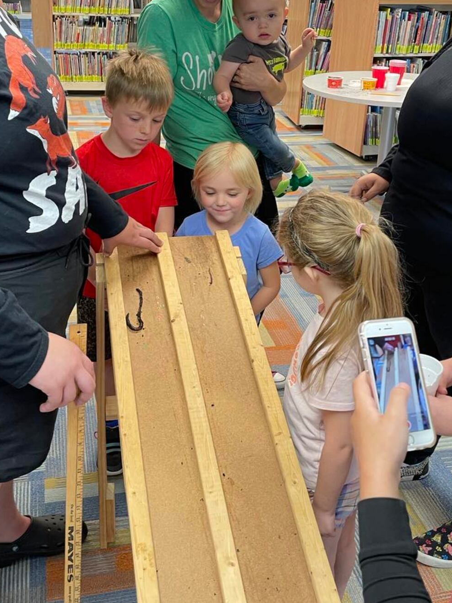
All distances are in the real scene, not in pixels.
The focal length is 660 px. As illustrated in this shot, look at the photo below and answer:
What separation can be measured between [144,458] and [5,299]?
0.44 metres

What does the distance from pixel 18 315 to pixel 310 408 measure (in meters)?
0.75

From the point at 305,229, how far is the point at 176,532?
69 cm

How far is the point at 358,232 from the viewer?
147 centimetres

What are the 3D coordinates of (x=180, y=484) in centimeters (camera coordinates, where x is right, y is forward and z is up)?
(-9, 132, -35)

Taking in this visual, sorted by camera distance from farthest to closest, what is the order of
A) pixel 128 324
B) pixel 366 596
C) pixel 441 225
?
pixel 441 225, pixel 128 324, pixel 366 596

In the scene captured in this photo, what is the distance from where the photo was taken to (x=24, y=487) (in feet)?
7.63

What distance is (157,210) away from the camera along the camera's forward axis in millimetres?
2238

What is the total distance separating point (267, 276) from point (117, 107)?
0.77 meters

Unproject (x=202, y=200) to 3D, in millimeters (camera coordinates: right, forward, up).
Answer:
(-80, 2197, 339)

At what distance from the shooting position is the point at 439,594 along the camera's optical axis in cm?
201

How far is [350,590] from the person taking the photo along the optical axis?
2.02m

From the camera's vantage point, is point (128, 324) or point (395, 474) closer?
point (395, 474)

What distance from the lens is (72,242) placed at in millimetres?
1376

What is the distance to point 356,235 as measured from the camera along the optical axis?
147 centimetres

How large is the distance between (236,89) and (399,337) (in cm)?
158

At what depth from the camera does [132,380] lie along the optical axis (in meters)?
1.46

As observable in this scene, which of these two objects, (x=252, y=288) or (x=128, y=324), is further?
(x=252, y=288)

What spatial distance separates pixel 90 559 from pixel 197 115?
4.85 ft

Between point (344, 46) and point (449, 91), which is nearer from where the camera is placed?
point (449, 91)

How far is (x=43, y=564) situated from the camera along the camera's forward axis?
6.76 ft

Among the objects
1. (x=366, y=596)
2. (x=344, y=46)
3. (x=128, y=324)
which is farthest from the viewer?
(x=344, y=46)

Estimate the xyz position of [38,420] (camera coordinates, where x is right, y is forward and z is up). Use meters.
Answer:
(-0.37, 1.35, -0.23)
